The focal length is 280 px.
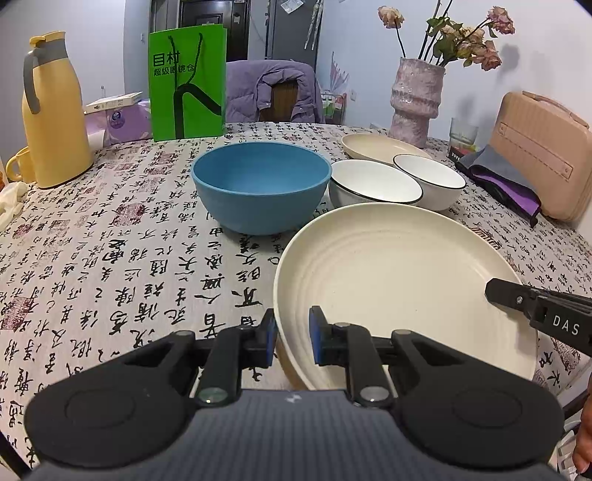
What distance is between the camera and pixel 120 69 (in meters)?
1.878

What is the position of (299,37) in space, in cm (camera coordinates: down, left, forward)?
(-231.6, -4.9, 242.8)

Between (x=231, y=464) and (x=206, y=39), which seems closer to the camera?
(x=231, y=464)

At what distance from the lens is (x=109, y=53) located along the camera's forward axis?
5.664 feet

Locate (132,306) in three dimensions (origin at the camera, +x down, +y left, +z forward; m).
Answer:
(0.053, 0.144, 0.211)

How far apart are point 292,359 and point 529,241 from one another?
1.540 ft

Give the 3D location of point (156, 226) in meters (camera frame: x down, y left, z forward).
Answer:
(-0.024, 0.167, 0.305)

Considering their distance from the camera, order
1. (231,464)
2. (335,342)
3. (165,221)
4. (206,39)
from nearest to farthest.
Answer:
(231,464) < (335,342) < (165,221) < (206,39)

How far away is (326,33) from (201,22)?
270.4 centimetres

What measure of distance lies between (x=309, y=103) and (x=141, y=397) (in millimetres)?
1308

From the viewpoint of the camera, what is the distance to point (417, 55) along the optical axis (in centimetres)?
103.2

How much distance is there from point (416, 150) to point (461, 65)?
0.636 meters

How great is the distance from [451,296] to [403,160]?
0.268 meters

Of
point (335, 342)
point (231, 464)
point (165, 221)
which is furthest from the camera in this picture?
point (165, 221)

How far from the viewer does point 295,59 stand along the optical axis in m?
2.601

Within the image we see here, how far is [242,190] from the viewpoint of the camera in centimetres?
34.5

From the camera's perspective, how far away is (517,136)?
0.480 meters

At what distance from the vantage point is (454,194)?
1.079ft

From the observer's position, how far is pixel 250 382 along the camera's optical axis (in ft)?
0.568

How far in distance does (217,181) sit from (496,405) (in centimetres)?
33.0

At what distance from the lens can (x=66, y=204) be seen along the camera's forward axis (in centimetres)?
33.5

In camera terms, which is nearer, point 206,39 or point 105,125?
point 206,39

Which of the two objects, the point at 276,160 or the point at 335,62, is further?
the point at 335,62
